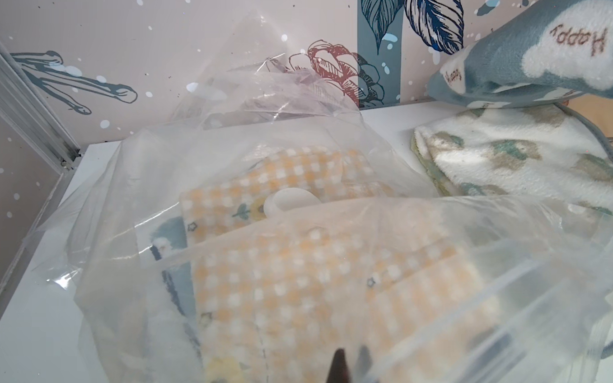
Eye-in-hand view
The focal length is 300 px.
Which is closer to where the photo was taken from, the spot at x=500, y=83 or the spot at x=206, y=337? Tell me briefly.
Going with the spot at x=206, y=337.
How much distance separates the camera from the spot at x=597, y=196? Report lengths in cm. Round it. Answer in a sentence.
Its depth is about 30 centimetres.
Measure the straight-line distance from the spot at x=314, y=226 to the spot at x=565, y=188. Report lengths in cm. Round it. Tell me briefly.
About 29 centimetres, straight-line.
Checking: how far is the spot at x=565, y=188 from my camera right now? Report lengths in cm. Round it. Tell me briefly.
Maybe 31 centimetres.
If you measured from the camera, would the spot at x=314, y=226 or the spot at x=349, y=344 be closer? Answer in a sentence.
The spot at x=349, y=344 is nearer the lens.
